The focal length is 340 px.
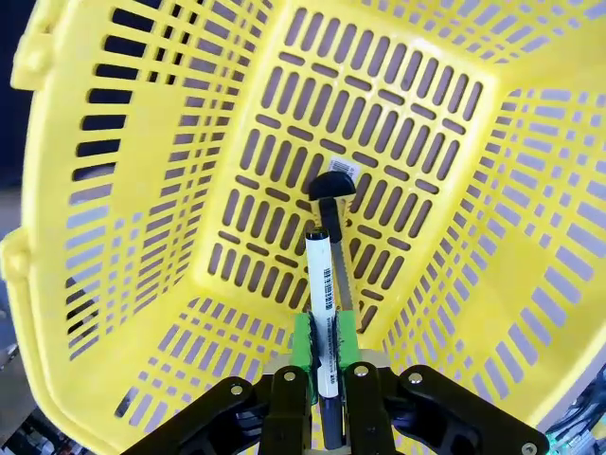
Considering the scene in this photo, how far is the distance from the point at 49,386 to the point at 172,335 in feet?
0.383

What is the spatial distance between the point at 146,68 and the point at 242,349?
22.1cm

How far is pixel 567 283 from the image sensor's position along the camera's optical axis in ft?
0.406

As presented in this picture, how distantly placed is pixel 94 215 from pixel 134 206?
1.31 inches

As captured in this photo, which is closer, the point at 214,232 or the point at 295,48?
the point at 295,48

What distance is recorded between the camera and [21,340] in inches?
5.13

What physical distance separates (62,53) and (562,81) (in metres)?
0.255

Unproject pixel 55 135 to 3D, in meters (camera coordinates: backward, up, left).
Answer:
(-0.108, 0.038, 0.098)

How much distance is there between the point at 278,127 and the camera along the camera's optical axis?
264 mm

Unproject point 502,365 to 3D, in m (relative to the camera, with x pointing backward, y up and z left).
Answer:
(-0.148, -0.070, -0.104)

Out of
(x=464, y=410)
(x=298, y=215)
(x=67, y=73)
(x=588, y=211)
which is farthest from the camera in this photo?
(x=298, y=215)

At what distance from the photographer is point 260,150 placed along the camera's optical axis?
0.272m

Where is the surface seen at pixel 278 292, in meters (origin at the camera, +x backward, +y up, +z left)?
(-0.311, -0.057, 0.021)

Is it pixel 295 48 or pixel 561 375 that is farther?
pixel 295 48

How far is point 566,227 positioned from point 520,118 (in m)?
0.099

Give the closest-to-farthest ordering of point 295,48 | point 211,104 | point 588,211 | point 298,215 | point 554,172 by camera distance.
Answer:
point 588,211 → point 554,172 → point 211,104 → point 295,48 → point 298,215

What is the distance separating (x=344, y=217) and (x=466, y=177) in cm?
10.5

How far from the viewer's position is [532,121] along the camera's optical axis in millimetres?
181

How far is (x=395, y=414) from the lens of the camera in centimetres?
9.5

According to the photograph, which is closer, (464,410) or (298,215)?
(464,410)

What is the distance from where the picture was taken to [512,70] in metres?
0.198

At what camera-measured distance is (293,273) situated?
11.92 inches

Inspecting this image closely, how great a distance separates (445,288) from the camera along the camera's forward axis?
0.763ft
